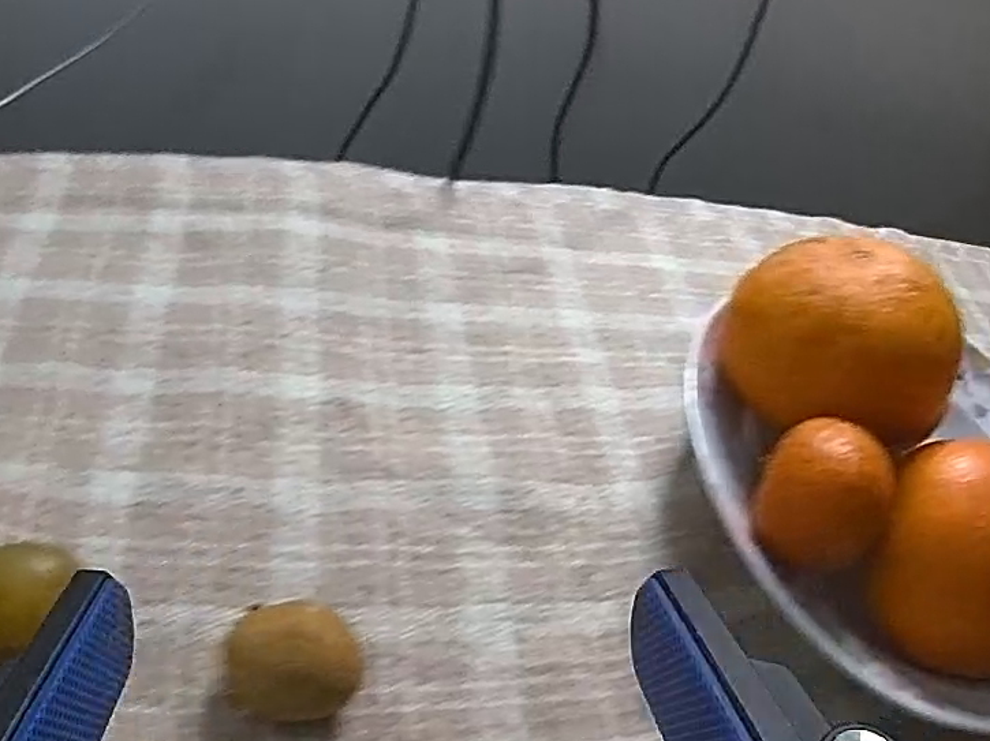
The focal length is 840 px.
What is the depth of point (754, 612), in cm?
21.0
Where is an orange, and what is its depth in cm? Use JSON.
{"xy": [986, 560], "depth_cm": 16.2}
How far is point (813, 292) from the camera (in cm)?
20.3
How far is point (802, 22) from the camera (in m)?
0.44
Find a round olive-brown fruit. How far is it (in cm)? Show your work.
Pixel: (297, 663)
Edge pixels: (224, 661), (363, 661)
Apparent span = 363 - 224 = 139 px
Physical span ~ 2.9 cm
Distance = focal length * physical span / apparent span = 840 * 2.9 / 139 = 17.5 cm
